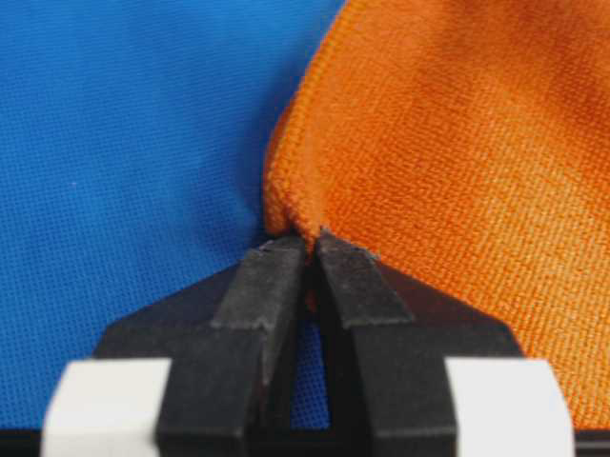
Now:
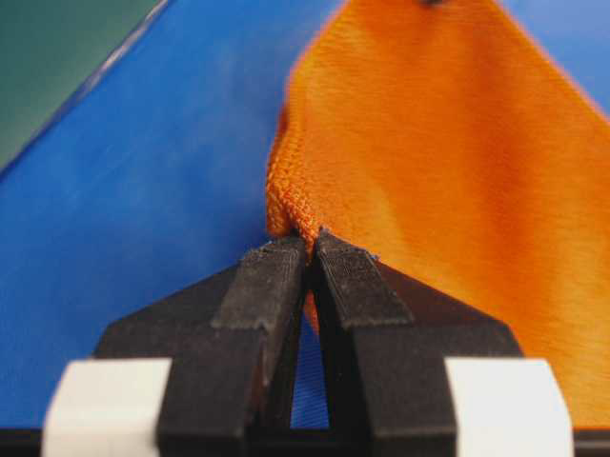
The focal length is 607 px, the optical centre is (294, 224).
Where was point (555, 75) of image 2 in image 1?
out of view
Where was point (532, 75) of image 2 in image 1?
out of view
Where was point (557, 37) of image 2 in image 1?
out of view
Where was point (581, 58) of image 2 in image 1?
out of view
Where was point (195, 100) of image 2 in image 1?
out of view
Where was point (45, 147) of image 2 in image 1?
out of view
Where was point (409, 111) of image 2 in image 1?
out of view
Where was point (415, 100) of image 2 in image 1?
out of view
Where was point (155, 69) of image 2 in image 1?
out of view
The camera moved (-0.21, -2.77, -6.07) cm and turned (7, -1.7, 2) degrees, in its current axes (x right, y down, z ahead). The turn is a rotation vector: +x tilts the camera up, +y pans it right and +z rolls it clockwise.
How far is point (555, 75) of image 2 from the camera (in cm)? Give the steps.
Same point in image 1: out of view, so can't triangulate
Estimated depth ≈ 25.5 cm
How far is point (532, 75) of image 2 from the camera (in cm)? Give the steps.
Same point in image 1: out of view, so can't triangulate
Estimated depth ≈ 25.4 cm
